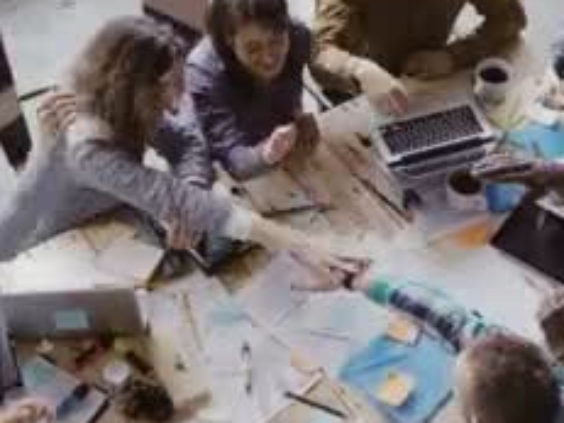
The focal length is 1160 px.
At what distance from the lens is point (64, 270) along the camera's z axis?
2.67 meters

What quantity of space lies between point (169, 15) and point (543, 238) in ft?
4.36

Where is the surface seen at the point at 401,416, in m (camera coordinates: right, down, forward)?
(0.25, 0.43, 2.41)

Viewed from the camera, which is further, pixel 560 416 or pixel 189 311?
pixel 189 311

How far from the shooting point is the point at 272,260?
2671 mm

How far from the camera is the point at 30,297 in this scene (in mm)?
2456

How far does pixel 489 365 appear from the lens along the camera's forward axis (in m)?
2.12

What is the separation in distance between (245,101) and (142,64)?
487 millimetres

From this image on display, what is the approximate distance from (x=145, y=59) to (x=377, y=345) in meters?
0.81

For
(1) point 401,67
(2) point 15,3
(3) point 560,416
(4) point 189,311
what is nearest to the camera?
(3) point 560,416

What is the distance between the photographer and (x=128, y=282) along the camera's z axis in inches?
104

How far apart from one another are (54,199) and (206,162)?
0.39m

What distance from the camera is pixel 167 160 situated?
295 cm

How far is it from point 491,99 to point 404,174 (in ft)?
1.34

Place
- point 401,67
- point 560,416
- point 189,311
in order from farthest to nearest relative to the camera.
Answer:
1. point 401,67
2. point 189,311
3. point 560,416

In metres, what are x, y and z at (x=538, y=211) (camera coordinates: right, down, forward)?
(0.61, 0.00, 2.74)

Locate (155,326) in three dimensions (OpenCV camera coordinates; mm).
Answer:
(-274, 249, 2564)

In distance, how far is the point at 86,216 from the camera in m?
2.77

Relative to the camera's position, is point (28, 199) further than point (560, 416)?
Yes

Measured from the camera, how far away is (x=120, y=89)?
261 cm

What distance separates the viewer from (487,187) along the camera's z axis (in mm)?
2742

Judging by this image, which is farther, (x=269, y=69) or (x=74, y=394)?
(x=269, y=69)

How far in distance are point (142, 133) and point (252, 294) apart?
45cm
